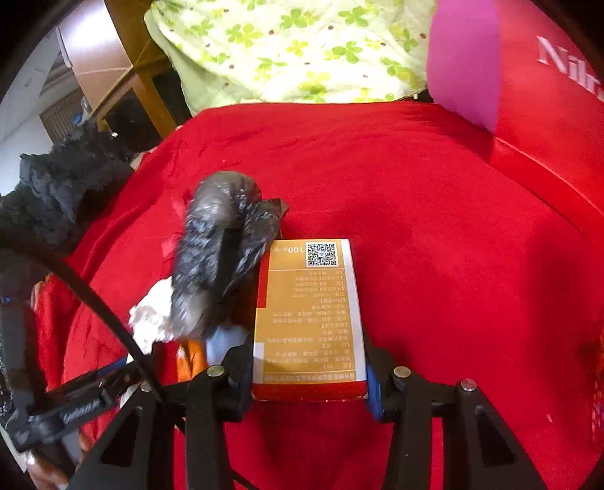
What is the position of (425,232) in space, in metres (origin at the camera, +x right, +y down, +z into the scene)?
(0.099, -0.027, 0.174)

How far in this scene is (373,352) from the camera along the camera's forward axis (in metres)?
0.09

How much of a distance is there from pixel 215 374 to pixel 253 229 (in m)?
0.07

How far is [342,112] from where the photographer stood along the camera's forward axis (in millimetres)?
392

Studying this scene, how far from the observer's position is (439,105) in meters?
0.34

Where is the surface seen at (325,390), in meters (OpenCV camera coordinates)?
(0.008, 0.049, 0.081)

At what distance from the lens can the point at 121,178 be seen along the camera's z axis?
19.43 inches

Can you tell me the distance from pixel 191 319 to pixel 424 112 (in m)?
0.49

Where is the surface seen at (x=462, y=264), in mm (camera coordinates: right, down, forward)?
(119, -1, 147)

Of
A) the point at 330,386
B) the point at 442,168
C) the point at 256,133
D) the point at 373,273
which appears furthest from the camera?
the point at 256,133

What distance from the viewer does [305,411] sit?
0.402 feet

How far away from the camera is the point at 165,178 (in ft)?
1.46

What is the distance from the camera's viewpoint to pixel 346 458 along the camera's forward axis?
0.10 metres

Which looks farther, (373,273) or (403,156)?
(403,156)

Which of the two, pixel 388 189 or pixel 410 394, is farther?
pixel 388 189

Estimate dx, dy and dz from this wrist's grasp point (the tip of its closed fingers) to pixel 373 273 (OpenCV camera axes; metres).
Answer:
(0.049, -0.031, 0.038)

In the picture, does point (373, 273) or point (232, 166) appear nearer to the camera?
point (373, 273)

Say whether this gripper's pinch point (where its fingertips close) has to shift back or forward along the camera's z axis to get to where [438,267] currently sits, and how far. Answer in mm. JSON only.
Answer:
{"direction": "forward", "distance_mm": 24}

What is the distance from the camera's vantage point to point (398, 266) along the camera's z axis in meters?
0.16

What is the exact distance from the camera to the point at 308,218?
0.731 ft

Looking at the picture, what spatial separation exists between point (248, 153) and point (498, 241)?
39.8cm

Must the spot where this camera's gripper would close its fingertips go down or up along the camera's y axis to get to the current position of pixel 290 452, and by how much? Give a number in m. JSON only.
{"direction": "down", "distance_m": 0.077}

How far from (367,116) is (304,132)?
0.409 ft

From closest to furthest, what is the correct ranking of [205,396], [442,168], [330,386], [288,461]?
[205,396] < [330,386] < [288,461] < [442,168]

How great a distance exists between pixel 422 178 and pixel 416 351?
6.92 inches

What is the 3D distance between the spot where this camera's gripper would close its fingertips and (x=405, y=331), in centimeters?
6.3

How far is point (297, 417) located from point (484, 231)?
204 mm
